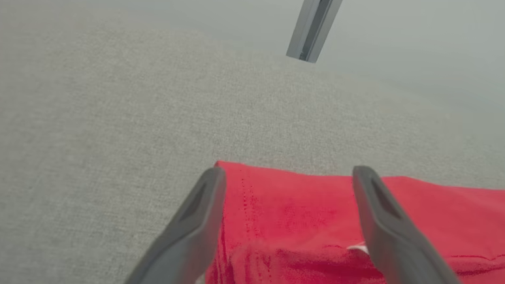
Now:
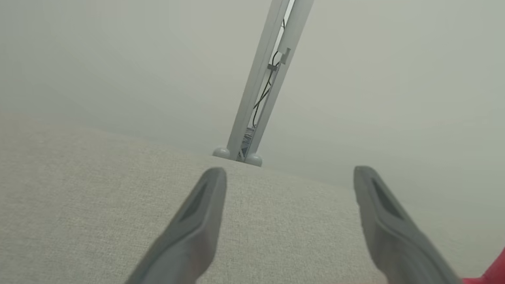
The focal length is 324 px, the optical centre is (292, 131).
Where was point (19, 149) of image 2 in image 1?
[99, 33]
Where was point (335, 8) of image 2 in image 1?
out of view
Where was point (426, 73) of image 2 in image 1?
out of view
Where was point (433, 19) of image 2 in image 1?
out of view
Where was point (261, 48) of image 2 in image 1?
out of view
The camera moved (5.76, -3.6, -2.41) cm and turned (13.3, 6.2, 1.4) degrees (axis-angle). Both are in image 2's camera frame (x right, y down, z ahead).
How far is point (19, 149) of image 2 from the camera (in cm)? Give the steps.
Match in image 1: (99, 33)
Lens distortion: too large to triangulate
Estimated depth ≈ 31.8 cm
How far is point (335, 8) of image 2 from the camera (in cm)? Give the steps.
Match in image 1: out of view, so can't triangulate
Estimated depth ≈ 63.4 cm
